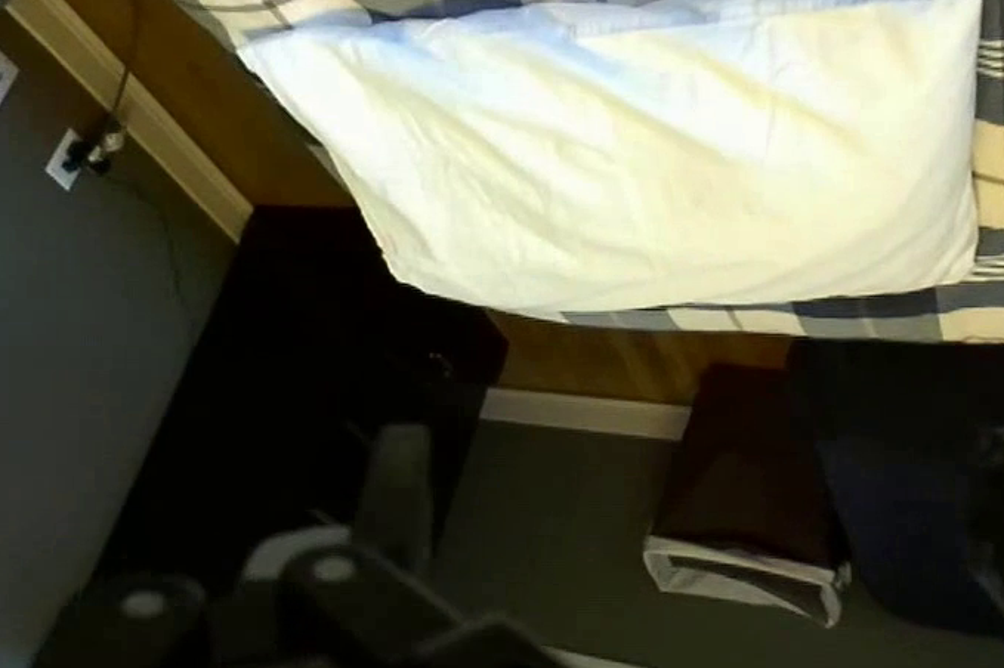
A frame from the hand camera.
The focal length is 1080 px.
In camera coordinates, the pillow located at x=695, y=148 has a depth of 94.2 centimetres.
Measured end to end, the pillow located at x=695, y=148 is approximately 60.6 centimetres.
